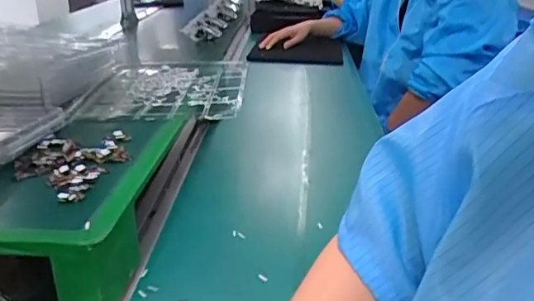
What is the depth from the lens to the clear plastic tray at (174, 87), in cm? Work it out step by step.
Opposite edges: (98, 91), (244, 90)
Actual size across the line of sight: about 22.8 cm
Apparent size = sqrt((244 - 98)^2 + (91 - 90)^2) = 146 px
Focal length: about 520 px
Depth = focal length * actual size / apparent size = 520 * 22.8 / 146 = 81.2 cm
